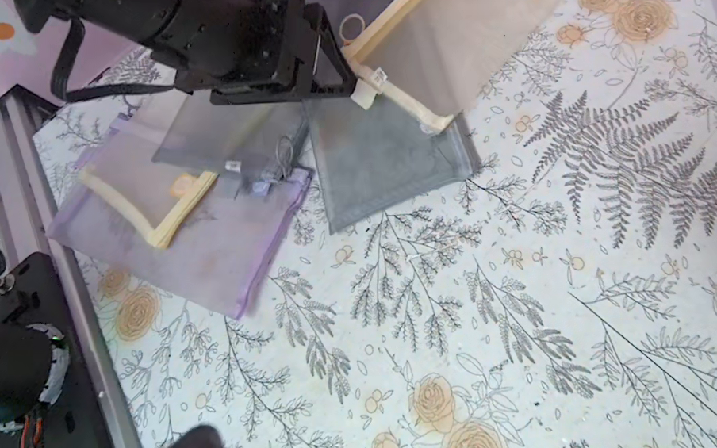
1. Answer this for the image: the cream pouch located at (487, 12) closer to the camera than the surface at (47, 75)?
yep
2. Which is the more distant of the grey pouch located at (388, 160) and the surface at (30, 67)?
the surface at (30, 67)
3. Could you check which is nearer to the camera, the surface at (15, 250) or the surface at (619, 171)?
the surface at (619, 171)
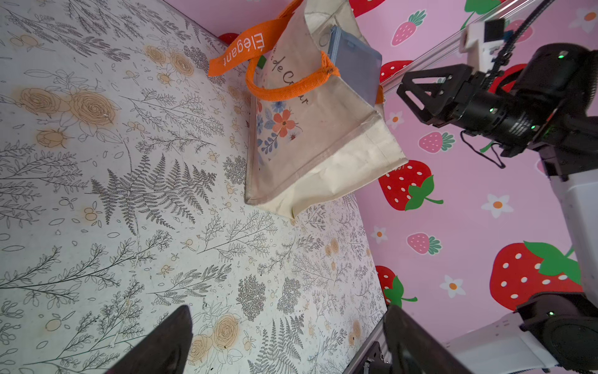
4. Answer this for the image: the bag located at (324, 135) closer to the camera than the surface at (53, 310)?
nope
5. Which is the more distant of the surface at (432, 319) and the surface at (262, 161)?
the surface at (432, 319)
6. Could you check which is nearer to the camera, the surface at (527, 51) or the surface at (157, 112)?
the surface at (157, 112)
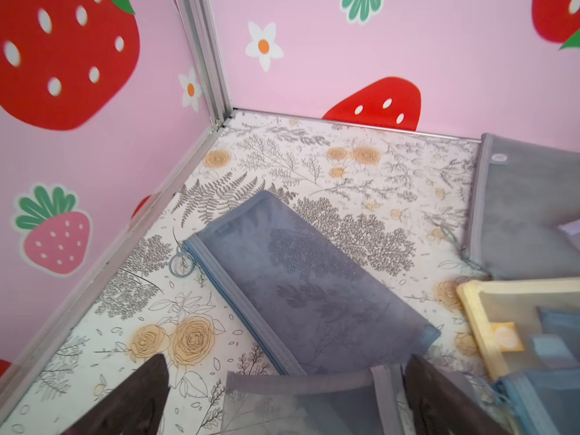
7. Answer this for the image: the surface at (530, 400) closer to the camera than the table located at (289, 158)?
yep
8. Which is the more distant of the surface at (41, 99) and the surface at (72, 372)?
the surface at (41, 99)
